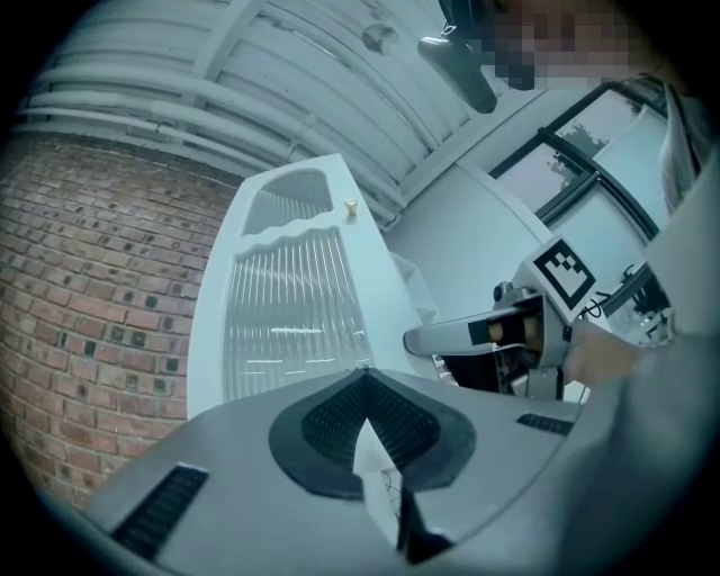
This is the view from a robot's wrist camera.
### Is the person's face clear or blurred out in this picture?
Blurred out

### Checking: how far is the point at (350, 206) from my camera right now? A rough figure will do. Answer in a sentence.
The point at (350, 206) has a depth from the camera of 245 millimetres.

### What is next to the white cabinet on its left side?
A brick wall is to the left of the white cabinet.

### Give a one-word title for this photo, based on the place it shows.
Indoors

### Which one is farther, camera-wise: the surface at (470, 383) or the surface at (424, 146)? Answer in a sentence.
Of the surface at (470, 383) and the surface at (424, 146), the one with the larger depth is the surface at (424, 146).

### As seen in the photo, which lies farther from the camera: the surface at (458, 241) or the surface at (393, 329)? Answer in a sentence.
Checking the surface at (458, 241) against the surface at (393, 329), the farther from the camera turns out to be the surface at (458, 241).

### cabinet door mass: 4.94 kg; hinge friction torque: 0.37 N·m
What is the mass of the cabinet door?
The cabinet door has a mass of 4.94 kg.

